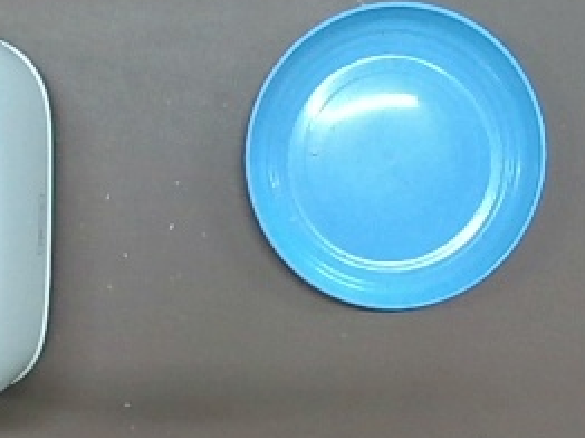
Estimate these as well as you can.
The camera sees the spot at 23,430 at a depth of 59 cm.
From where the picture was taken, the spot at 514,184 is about 60 cm away.
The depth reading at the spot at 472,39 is 58 cm.
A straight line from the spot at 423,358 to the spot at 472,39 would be 22 cm long.
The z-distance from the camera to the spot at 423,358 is 61 cm.
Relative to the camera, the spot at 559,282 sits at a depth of 62 cm.
